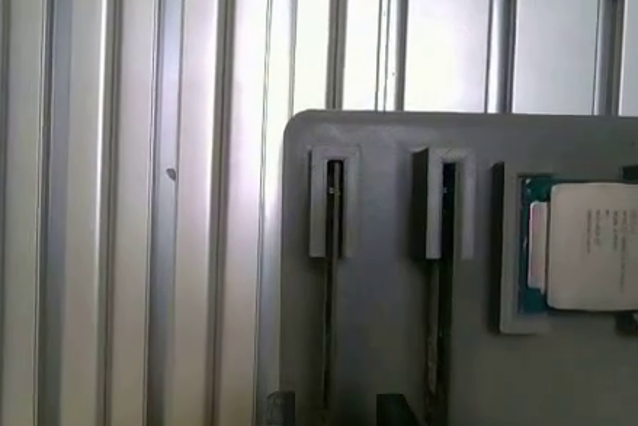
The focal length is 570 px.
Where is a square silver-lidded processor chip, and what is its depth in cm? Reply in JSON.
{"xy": [603, 246], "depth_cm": 18.8}
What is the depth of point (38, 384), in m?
0.21
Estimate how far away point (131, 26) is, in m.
0.21
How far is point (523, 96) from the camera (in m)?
0.21
